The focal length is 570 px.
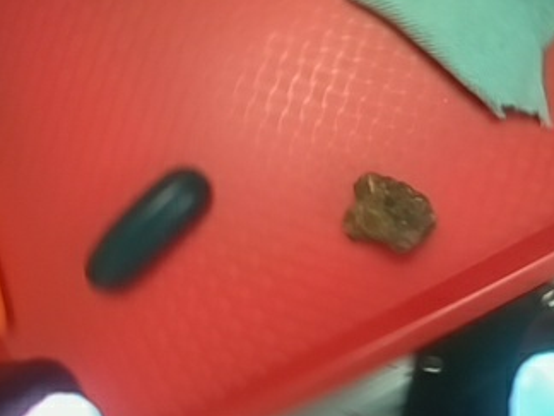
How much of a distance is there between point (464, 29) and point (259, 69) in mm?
95

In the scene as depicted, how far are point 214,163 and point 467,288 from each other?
0.419 feet

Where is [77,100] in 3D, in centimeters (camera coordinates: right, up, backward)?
(-9.7, 5.2, -27.7)

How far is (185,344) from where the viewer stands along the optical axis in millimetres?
267

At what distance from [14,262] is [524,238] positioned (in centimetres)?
24.2

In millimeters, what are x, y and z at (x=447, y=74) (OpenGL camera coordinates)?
(78, 61, -253)

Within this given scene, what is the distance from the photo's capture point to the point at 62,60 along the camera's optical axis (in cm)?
27.9

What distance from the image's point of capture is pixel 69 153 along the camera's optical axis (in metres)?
0.277

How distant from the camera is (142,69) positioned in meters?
0.273

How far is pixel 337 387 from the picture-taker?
25.0 centimetres

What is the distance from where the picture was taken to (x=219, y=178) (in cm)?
26.7

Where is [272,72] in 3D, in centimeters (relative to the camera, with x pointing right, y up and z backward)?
(-0.2, 6.3, -26.4)

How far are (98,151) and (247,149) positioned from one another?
73 millimetres

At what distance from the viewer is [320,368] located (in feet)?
0.811

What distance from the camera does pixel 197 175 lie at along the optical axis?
0.832 ft

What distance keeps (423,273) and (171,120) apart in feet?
0.449

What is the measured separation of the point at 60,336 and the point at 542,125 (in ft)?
0.810

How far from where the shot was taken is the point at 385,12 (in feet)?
0.828
